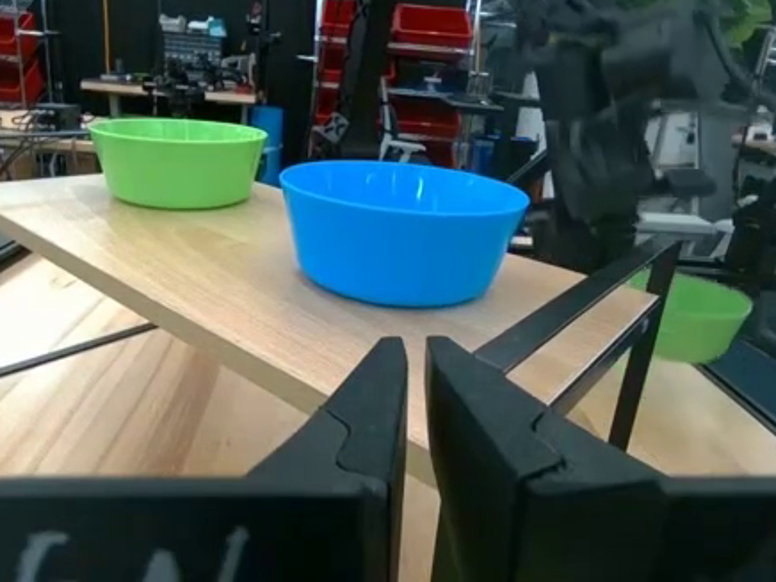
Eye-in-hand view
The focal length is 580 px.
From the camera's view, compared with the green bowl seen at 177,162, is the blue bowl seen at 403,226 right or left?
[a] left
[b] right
[b] right

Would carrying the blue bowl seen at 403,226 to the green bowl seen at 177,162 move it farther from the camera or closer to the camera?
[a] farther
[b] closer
[a] farther

